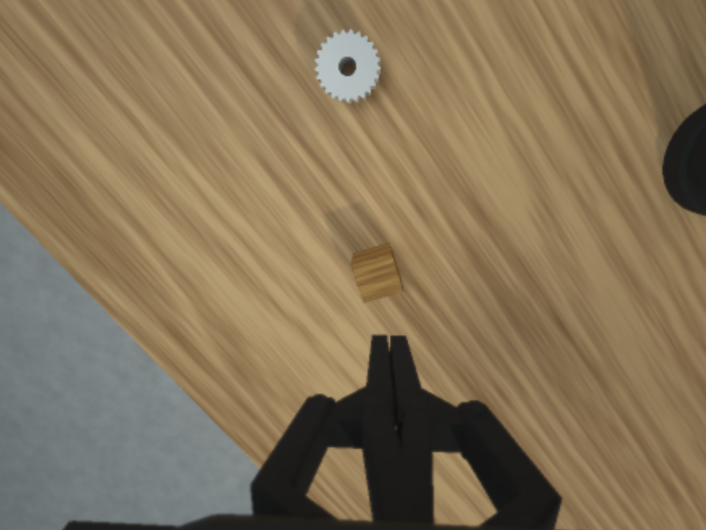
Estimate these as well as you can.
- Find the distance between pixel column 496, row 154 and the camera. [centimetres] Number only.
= 30.3
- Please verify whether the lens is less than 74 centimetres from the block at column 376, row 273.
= yes
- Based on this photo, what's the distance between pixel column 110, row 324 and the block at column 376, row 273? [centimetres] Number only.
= 144.0
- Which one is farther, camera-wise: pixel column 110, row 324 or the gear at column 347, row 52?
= pixel column 110, row 324
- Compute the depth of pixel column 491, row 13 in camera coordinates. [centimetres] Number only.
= 27.2
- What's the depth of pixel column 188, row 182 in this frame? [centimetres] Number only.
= 32.5
